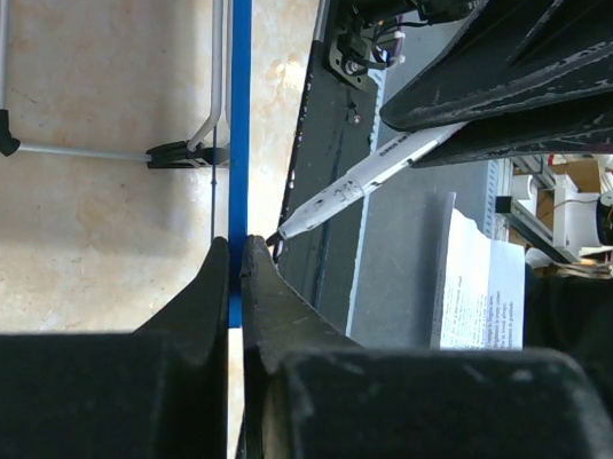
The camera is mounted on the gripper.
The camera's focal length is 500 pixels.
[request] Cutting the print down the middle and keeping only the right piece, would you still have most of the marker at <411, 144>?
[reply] yes
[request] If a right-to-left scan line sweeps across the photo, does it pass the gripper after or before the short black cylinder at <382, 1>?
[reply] after
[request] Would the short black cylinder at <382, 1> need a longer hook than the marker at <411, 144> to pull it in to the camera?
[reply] yes
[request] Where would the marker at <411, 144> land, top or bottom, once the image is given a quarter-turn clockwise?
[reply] bottom
